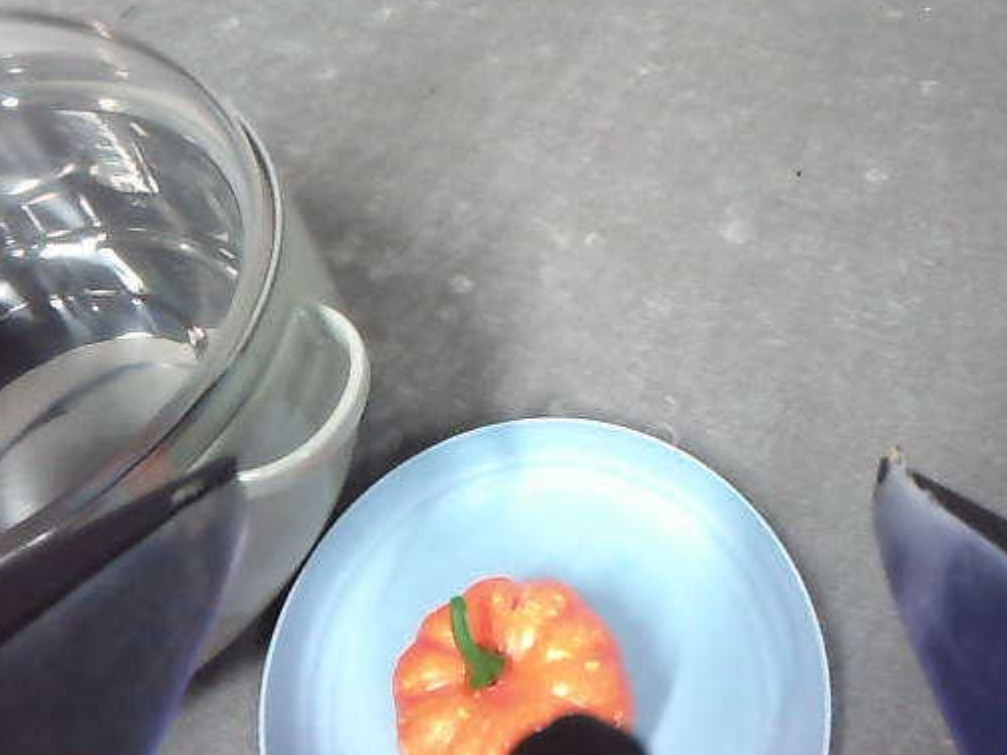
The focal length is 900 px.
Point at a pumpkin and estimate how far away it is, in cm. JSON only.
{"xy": [509, 681], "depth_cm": 28.7}
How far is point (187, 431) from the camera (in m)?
0.26
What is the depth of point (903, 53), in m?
0.55
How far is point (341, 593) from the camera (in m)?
0.35
